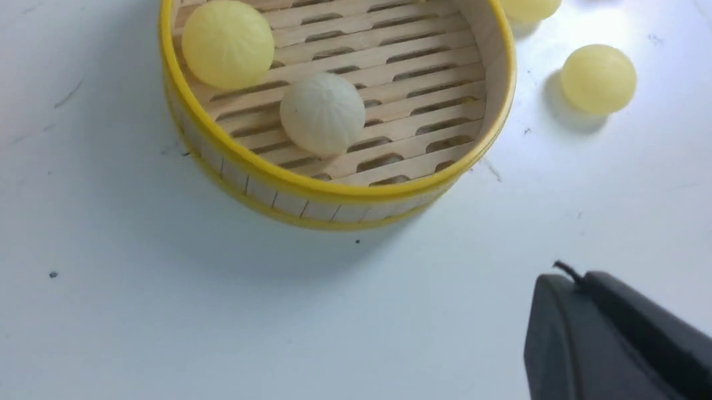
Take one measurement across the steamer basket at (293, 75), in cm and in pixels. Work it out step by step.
True size: about 21.7 cm
Edge pixels: (164, 75), (515, 75)
Size in the image = 515 - 164 = 351 px
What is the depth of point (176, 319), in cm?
34.6
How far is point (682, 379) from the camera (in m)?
0.085
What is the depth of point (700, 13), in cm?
53.1
